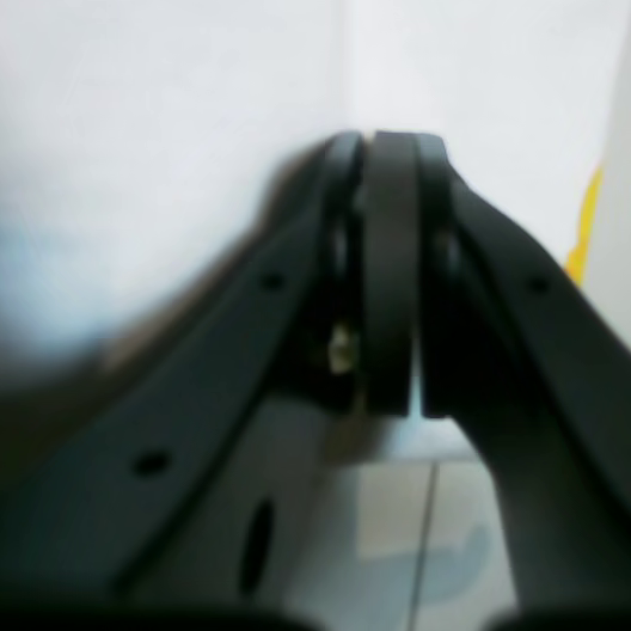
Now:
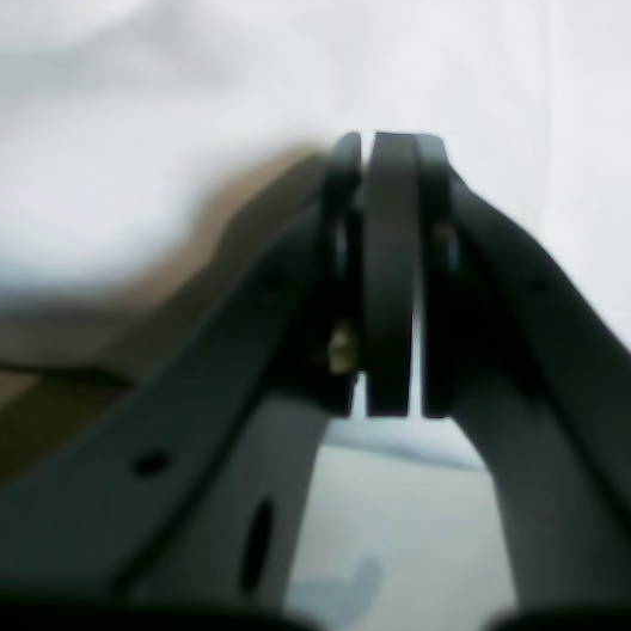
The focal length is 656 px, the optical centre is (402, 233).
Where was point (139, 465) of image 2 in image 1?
on the gripper
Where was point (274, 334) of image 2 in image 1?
on the gripper
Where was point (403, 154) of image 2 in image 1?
on the gripper
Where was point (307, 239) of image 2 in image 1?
on the gripper
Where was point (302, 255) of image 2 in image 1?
on the gripper
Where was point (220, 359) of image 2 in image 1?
on the gripper
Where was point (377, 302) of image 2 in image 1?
on the gripper
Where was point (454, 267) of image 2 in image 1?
on the gripper
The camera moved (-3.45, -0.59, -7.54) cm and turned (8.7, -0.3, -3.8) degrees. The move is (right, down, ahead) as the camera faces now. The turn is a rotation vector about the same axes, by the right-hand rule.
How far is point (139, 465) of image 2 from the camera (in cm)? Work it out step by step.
Match in image 1: it moves with the camera, so can't triangulate
Depth ≈ 5.8 cm
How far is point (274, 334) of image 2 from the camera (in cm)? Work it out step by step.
Match in image 1: it moves with the camera, so can't triangulate
Depth ≈ 7.5 cm
